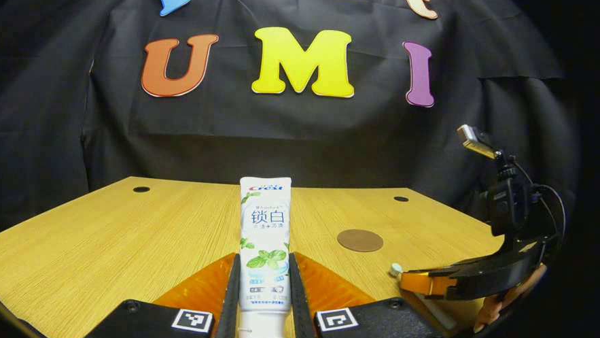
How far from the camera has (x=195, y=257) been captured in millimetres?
266

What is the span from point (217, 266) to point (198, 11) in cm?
94.9

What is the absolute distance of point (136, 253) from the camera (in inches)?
9.20

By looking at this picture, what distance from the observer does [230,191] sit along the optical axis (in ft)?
1.984

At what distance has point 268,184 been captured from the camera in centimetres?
14.7

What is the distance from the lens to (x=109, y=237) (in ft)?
0.796

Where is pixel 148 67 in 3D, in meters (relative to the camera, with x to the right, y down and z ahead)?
(-0.522, -0.419, 0.555)

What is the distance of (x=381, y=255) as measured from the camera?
0.321 meters

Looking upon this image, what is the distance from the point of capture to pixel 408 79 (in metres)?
0.664

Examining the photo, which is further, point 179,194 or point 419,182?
point 419,182

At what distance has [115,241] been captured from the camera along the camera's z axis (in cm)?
24.1

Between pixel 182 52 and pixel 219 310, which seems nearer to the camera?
pixel 219 310

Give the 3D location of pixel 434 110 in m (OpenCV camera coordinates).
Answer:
(0.538, -0.251, 0.706)

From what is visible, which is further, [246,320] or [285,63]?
[285,63]

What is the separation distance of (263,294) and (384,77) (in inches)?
30.76

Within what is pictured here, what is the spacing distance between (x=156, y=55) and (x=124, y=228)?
2.243 ft

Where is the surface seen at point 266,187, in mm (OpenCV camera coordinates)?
(-23, 14, 145)

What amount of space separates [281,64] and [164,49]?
0.439 metres

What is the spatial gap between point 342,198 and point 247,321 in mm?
553

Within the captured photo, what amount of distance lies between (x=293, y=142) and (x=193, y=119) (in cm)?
33.3

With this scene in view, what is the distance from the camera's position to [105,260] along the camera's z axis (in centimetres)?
18.8
